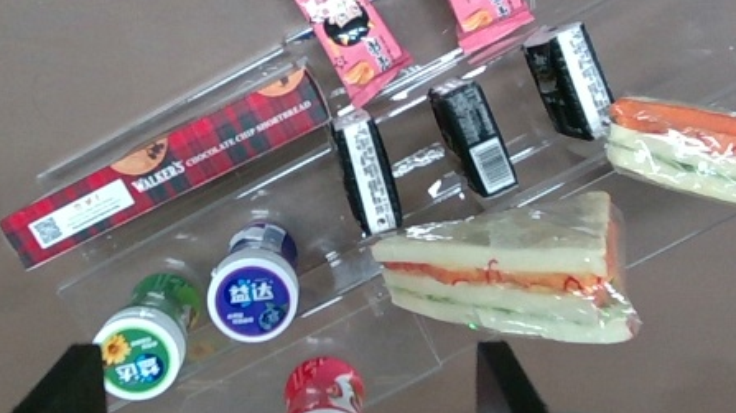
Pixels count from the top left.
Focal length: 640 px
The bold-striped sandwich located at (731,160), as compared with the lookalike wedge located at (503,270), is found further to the right in the image.
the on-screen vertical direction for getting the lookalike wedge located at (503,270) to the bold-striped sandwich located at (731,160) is up
